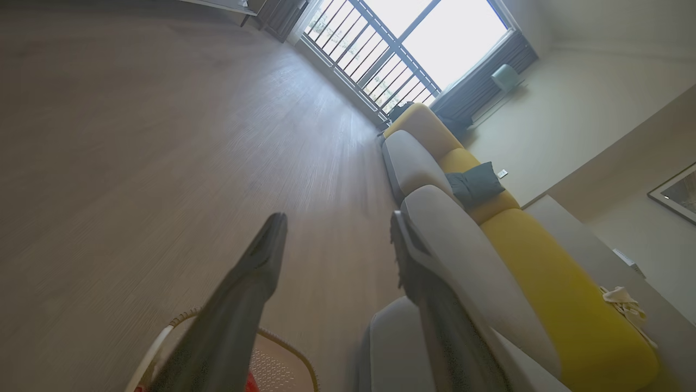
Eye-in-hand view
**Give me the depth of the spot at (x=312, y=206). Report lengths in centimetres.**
Estimated at 117.2 centimetres.

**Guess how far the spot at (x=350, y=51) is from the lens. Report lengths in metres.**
That's 3.285 metres.

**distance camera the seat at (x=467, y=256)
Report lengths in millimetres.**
About 1199 millimetres.

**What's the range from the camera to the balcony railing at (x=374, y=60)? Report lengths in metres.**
Roughly 3.324 metres.

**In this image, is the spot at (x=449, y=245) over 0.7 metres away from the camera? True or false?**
True.

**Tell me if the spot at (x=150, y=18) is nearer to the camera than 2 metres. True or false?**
True.

